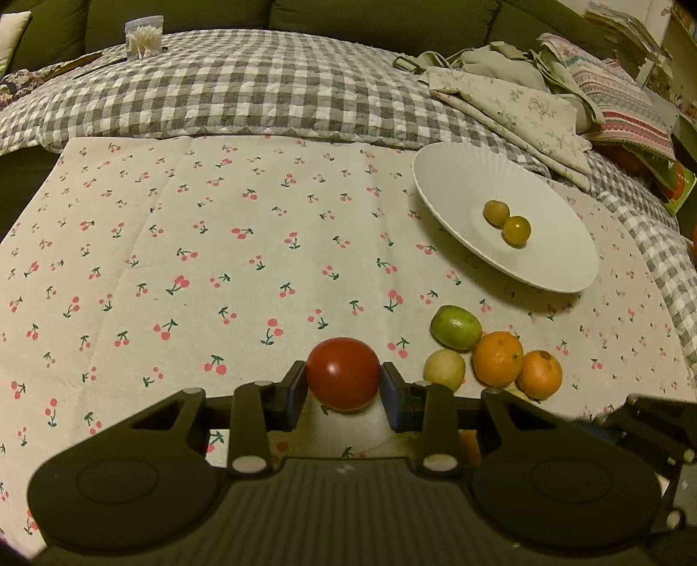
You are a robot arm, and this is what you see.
What's the camera's distance to the grey checked blanket at 243,92? I need it in metres. Leave out the unit.
=> 0.313
Give the 3D distance separating the pale fruit at 444,369 and the cherry-print cloth at 174,243. I need it in metres. Leave out the unit.
=> 0.214
what depth is pixel 500,230 at
I need it in metres. Leave out the unit.
=> 0.302
camera to the pale fruit at 444,369 distance pls
I need it in metres. Leave out the unit.
=> 0.183
What's the distance to the cherry-print cloth at 174,243 from the camera position? I need it in metres. Leave out the unit.
=> 0.227
I want the one farther from the camera, pixel 158,210 or the red tomato at 342,373.
=> pixel 158,210
depth from camera for pixel 376,186
I need it in metres. Leave out the unit.
=> 0.305
